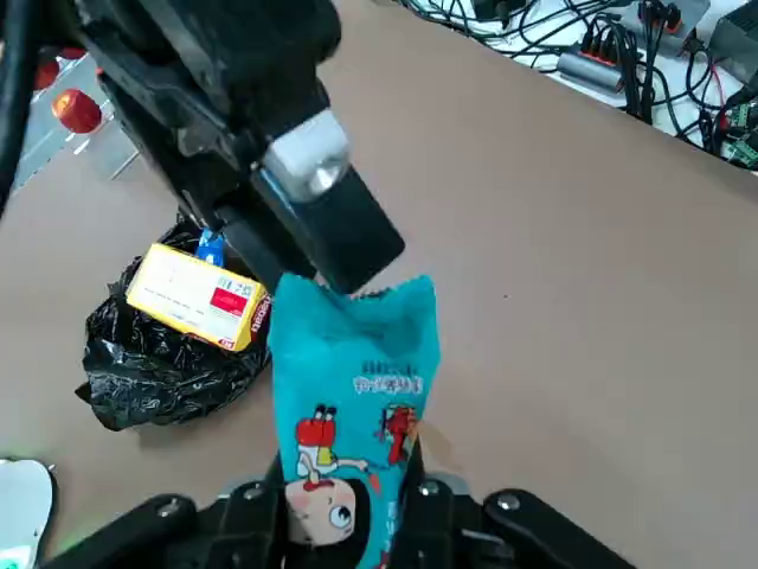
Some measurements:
To put the yellow box at (217,305) dead centre, is aiming the camera a bit more to the right the correct fix? No
To set a sponge in the same half of the image as the yellow box at (217,305), should the robot put it in the right or left half? Left
